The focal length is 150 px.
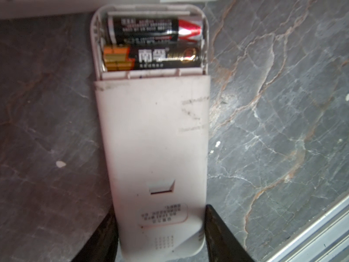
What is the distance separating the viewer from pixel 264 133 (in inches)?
4.23

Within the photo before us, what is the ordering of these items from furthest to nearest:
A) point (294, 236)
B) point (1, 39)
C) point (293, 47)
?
point (294, 236)
point (293, 47)
point (1, 39)

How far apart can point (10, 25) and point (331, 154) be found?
0.710 ft

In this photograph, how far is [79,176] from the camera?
8.3 cm

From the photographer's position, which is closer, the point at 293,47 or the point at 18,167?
the point at 18,167

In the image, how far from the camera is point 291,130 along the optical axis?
0.369 ft

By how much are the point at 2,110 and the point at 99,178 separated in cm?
5.8

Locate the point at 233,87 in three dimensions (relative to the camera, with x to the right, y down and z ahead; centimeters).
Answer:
(3.5, -2.5, 9.3)

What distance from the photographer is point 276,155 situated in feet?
0.378

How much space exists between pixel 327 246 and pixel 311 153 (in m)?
0.105

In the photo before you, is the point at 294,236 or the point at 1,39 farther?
the point at 294,236

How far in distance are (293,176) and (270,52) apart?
0.296 ft

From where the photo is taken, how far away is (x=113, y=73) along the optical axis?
0.063 m

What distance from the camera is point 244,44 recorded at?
0.088 metres

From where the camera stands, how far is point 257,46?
3.57 inches

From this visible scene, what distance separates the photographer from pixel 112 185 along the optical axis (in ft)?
0.243

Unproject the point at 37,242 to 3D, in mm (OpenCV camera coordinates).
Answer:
(-87, 67, 86)
